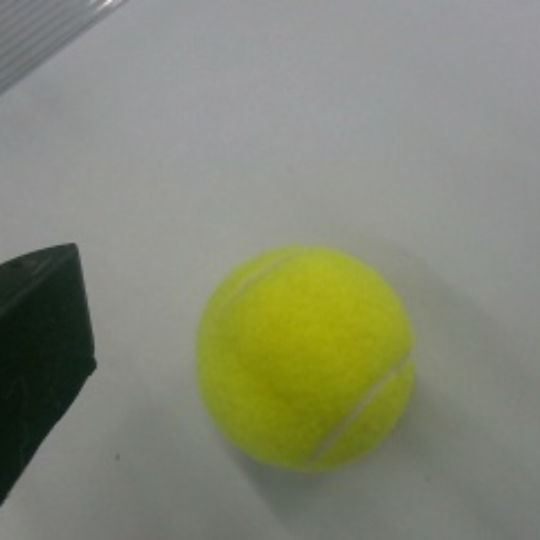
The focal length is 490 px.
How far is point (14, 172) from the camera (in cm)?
26.1
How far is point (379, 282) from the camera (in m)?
0.141
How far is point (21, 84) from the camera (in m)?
0.292
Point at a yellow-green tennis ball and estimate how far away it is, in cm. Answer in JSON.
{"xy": [304, 340], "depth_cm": 12.2}
